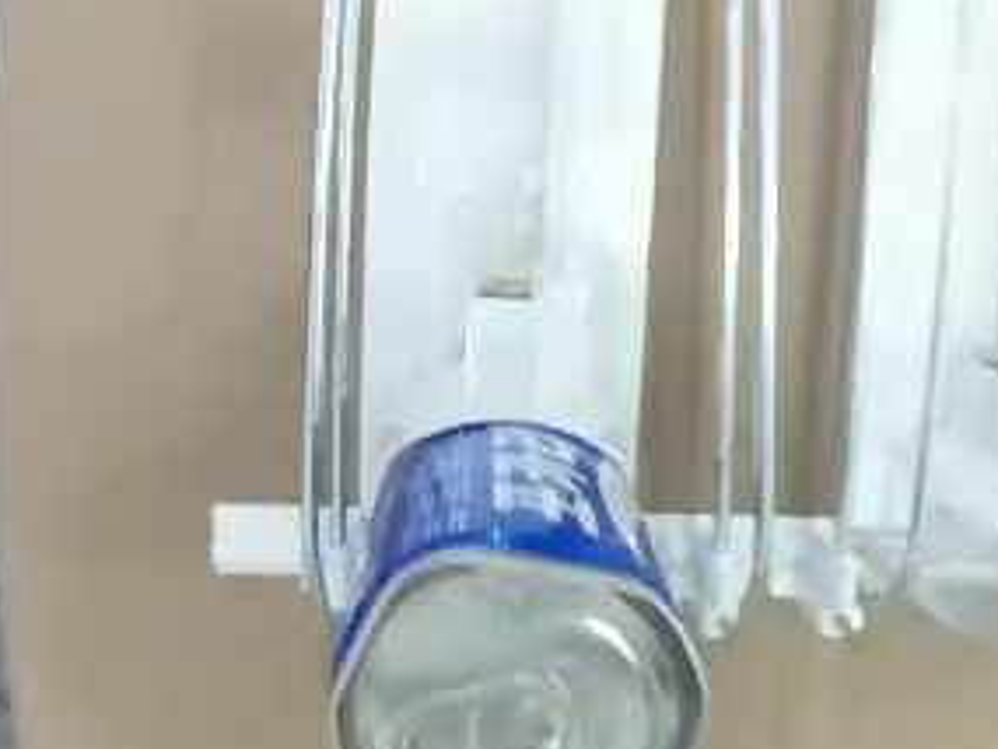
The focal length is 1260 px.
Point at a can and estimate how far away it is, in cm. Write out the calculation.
Location: (520, 701)
Endpoints: (346, 622), (702, 682)
Span in pixels = sqrt((702 - 346)**2 + (682 - 622)**2) = 361 px
Physical span ~ 4.8 cm
Depth = focal length * physical span / span in pixels = 1260 * 4.8 / 361 = 16.8 cm
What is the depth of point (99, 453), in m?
0.28
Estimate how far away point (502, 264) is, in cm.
28.2
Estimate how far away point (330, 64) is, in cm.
26.9
